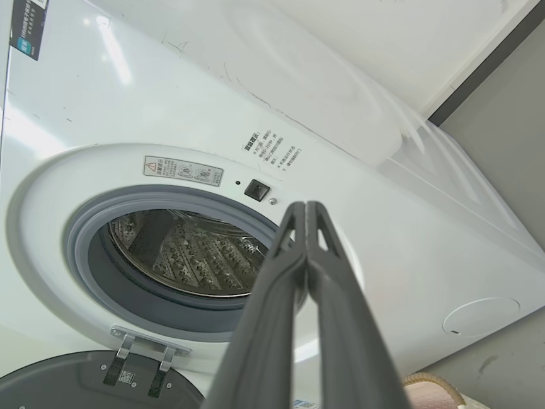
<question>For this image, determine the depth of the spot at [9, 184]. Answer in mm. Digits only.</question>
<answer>356</answer>
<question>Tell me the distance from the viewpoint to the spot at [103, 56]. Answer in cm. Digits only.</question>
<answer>25.5</answer>
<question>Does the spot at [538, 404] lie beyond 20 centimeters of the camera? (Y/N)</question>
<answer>Y.</answer>
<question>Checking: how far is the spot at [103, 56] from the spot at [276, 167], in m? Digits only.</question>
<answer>0.170</answer>
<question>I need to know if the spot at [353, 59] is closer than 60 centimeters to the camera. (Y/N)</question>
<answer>N.</answer>
